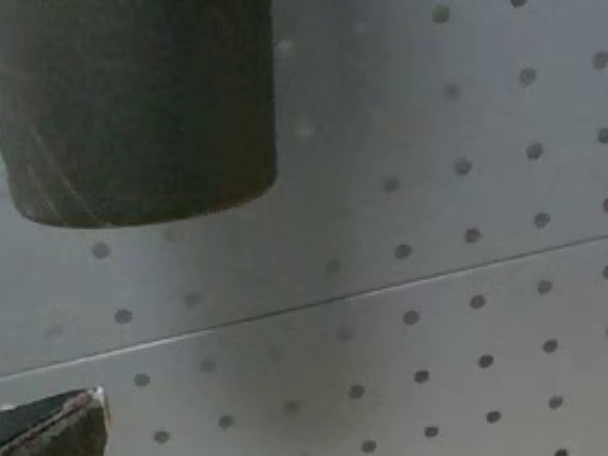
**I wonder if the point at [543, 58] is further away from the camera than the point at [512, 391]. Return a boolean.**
False

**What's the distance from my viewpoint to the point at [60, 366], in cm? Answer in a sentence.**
The point at [60, 366] has a depth from the camera of 31.6 centimeters.

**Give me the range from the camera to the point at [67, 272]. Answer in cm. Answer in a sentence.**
Judging by eye, the point at [67, 272] is 30.2 centimeters from the camera.

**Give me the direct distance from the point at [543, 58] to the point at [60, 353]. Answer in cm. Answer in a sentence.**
distance from the point at [543, 58] to the point at [60, 353] is roughly 19.7 centimeters

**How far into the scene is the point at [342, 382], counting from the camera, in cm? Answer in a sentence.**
The point at [342, 382] appears at a camera distance of 33.4 centimeters.

